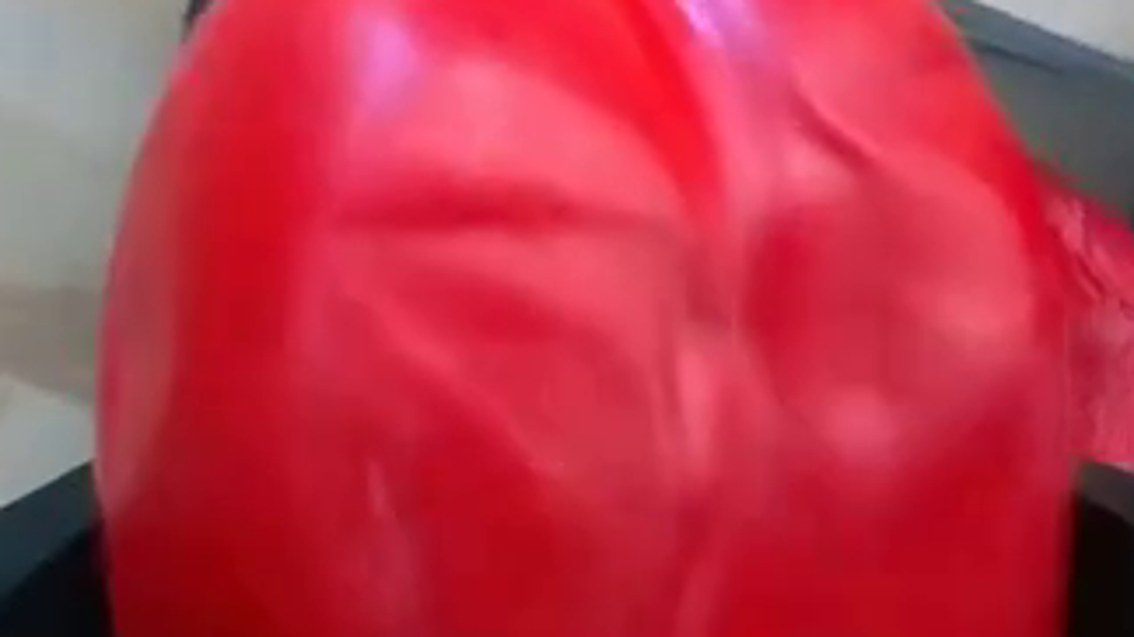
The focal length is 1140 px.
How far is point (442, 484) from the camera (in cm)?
7.3
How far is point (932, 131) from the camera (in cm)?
8.4
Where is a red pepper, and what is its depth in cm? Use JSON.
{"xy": [589, 446], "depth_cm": 7.4}
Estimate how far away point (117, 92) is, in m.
0.186
